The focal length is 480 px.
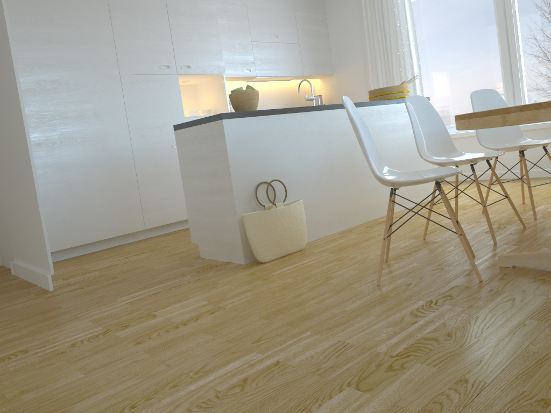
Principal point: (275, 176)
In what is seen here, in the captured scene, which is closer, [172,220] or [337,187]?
[337,187]

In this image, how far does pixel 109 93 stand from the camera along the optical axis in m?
4.30

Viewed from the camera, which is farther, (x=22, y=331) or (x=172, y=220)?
(x=172, y=220)

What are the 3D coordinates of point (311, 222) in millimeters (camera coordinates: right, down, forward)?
(254, 326, 3377)

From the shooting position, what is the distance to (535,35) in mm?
4751

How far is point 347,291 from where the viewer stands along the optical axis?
2.18 m

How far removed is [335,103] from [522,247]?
4.44 meters

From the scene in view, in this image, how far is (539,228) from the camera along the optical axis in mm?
2803

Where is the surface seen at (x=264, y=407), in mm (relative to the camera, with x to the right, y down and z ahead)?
(-30, 638, 1316)

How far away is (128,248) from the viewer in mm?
4142

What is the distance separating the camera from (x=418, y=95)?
310 centimetres

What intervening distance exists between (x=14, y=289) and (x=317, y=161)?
226 cm

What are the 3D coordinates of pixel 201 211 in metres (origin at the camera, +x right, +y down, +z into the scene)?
(-0.51, 0.24, 3.26)

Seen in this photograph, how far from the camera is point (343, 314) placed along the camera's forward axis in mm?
1915

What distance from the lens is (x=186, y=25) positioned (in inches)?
192

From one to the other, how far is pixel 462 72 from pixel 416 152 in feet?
5.44

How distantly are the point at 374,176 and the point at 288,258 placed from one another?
39.8 inches

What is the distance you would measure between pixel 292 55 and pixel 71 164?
10.5 feet

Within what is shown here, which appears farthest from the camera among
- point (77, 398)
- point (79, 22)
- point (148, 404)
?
point (79, 22)

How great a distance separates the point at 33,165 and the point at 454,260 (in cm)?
253

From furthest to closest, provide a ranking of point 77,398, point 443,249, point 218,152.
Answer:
point 218,152
point 443,249
point 77,398

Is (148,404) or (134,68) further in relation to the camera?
(134,68)

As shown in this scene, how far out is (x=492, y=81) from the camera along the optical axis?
5129 mm
